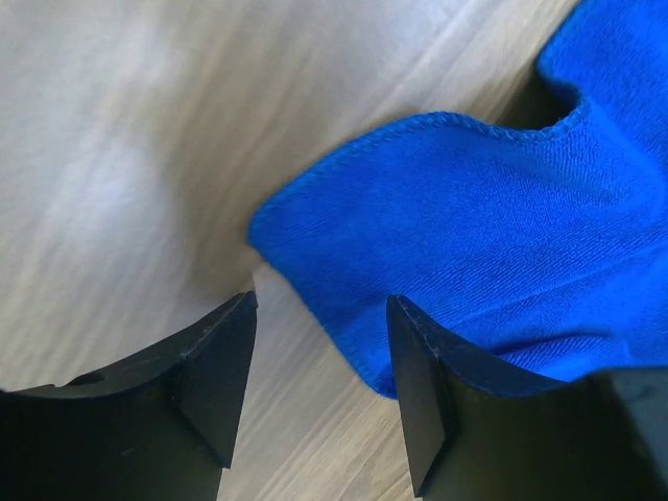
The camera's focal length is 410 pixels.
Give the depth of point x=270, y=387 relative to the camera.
17.5 cm
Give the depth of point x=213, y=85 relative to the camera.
11.8 cm
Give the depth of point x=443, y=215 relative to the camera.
15.5 cm
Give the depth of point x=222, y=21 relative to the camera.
11.1 cm
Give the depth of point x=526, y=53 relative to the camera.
13.6 cm
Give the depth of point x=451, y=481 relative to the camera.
7.6 cm
